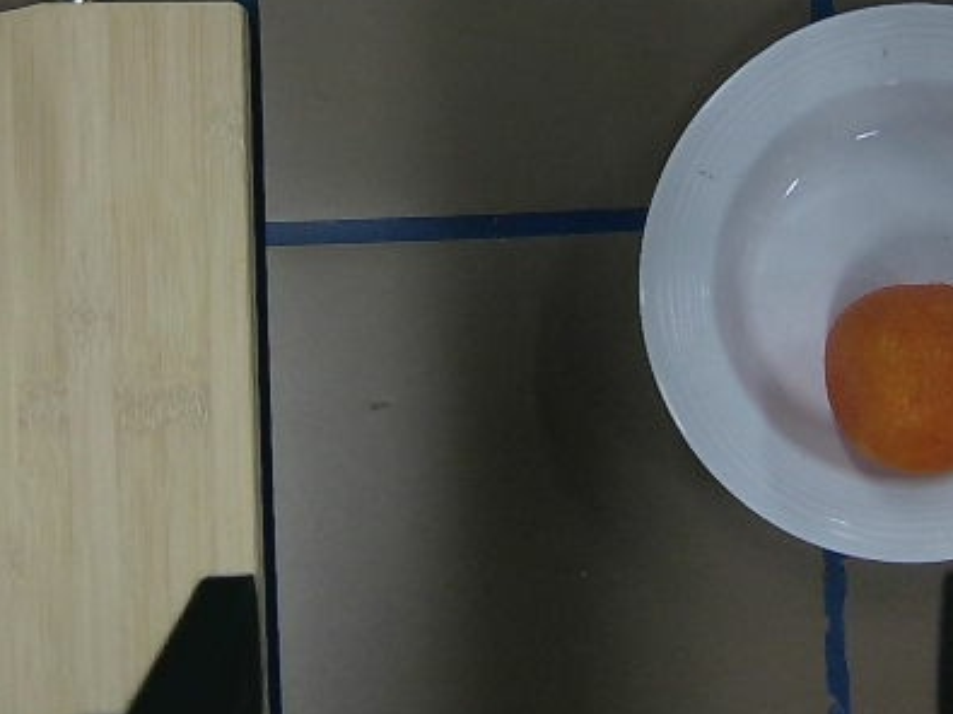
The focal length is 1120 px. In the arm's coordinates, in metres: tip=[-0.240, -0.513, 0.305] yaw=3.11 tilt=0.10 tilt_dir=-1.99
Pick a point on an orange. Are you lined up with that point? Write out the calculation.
Orange: pixel (927, 365)
Where the gripper would land: (507, 329)
Error right in the image ≈ 0.151 m
Error up in the image ≈ -0.008 m
Image right, in the arm's axes = (cos(yaw), sin(yaw)) = (cos(3.11), sin(3.11)) = (-1.000, 0.032)
Image up, in the arm's axes = (-sin(yaw), cos(yaw)) = (-0.032, -1.000)
Move = error right * image right + error up * image up = 0.151 * (-1.000, 0.032) + (-0.008) * (-0.032, -1.000) = (-0.151, 0.013) m
New position = tip + move = (-0.240, -0.513) + (-0.151, 0.013) = (-0.391, -0.500) m
Distance to move = sqrt((-0.151)^2 + 0.013^2) = 0.152 m
Lined up (within 0.02 m)? 0.152 >= 0.02, so no
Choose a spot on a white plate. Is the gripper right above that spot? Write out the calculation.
White plate: pixel (901, 143)
Where the gripper would land: (507, 329)
Error right in the image ≈ 0.166 m
Error up in the image ≈ 0.075 m
Image right, in the arm's axes = (cos(yaw), sin(yaw)) = (cos(3.11), sin(3.11)) = (-1.000, 0.032)
Image up, in the arm's axes = (-sin(yaw), cos(yaw)) = (-0.032, -1.000)
Move = error right * image right + error up * image up = 0.166 * (-1.000, 0.032) + 0.075 * (-0.032, -1.000) = (-0.168, -0.070) m
New position = tip + move = (-0.240, -0.513) + (-0.168, -0.070) = (-0.408, -0.583) m
Distance to move = sqrt((-0.168)^2 + (-0.070)^2) = 0.182 m
Lined up (within 0.02 m)? 0.182 >= 0.02, so no
